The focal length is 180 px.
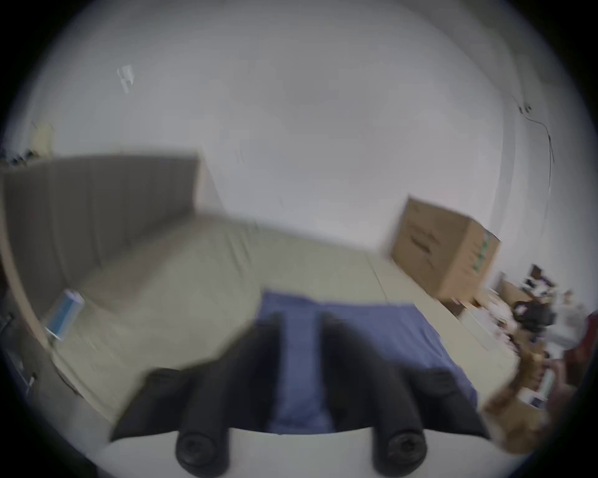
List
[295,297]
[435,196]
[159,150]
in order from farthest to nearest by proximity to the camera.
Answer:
1. [435,196]
2. [159,150]
3. [295,297]

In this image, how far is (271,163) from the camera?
1.058 metres

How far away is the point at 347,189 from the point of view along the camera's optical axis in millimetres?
1156

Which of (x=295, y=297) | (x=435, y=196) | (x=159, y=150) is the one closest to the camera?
(x=295, y=297)

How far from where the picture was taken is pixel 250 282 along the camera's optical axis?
0.593 metres

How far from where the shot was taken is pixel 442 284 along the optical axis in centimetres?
74.7

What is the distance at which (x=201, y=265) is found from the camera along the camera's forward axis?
1.908ft

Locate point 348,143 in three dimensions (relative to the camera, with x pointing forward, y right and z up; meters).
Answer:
(1.042, 0.332, 0.645)

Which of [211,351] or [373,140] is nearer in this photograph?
[211,351]

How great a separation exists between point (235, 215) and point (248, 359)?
1.188m

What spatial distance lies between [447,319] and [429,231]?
0.555m

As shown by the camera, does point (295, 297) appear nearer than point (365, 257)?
Yes

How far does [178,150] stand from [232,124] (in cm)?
42.5

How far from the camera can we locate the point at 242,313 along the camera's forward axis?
445mm

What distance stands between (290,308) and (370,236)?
39.02 inches

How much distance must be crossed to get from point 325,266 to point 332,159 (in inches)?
27.51

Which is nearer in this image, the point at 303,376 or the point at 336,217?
the point at 303,376

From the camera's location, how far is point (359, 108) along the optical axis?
94.6cm

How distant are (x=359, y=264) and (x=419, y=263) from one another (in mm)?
415

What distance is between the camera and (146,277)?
0.414 m

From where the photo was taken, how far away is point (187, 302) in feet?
1.330

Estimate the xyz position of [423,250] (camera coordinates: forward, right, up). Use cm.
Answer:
(96.4, 80.1, -6.6)

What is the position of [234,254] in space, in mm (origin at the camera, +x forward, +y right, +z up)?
(734, -282, -63)
